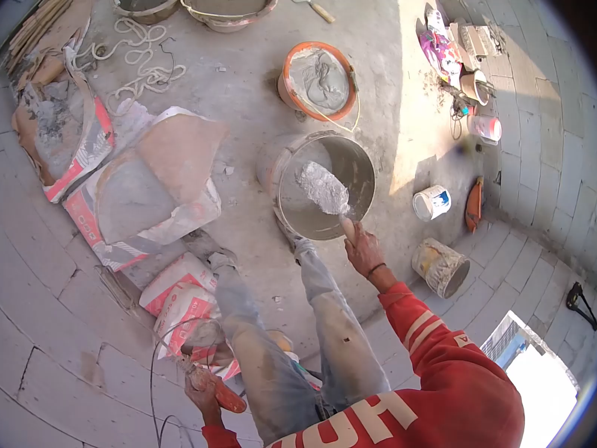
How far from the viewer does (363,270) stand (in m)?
0.52

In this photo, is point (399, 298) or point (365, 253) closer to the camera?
point (399, 298)

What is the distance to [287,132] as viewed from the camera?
852 mm

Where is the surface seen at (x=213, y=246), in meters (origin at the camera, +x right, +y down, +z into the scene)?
(-0.342, 0.092, 0.873)

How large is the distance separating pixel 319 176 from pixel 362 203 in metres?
0.19

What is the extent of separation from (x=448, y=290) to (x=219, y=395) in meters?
1.58

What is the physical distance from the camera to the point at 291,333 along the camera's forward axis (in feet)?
4.48

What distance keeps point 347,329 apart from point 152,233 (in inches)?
28.48

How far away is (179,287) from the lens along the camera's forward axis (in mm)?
794

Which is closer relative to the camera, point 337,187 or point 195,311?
point 337,187

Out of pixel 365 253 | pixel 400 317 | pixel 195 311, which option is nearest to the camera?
pixel 400 317

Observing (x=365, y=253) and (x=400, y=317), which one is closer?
(x=400, y=317)

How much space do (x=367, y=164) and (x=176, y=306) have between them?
0.82 meters

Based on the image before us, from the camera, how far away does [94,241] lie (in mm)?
611

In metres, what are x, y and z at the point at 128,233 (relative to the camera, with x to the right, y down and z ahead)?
(-0.638, 0.032, 0.690)

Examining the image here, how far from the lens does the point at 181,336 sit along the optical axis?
0.71 metres

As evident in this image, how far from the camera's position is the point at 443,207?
1.16 metres

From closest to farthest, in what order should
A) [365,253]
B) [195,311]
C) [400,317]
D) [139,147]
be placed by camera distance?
1. [400,317]
2. [365,253]
3. [139,147]
4. [195,311]

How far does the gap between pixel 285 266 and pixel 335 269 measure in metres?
0.31

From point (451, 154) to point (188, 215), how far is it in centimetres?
159.9

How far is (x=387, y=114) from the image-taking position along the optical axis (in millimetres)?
991

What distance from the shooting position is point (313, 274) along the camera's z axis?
2.593 feet

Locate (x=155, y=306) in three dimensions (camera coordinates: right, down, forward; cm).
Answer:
(-61.4, 36.5, 80.9)
